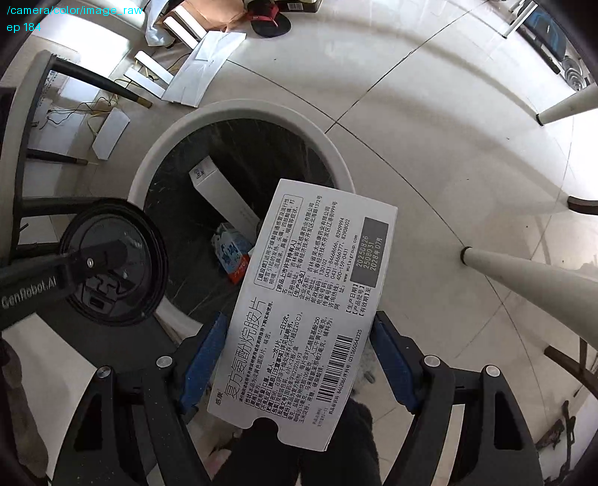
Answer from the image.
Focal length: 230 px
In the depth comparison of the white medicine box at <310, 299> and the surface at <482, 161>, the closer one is the white medicine box at <310, 299>.
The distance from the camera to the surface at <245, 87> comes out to 409 millimetres.
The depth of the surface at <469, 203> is 365 millimetres.
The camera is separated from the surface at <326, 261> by 107 millimetres.
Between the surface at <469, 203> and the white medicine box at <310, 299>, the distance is 448 millimetres.
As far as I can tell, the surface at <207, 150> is 235 millimetres from the camera.
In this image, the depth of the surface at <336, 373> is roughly 102 millimetres.
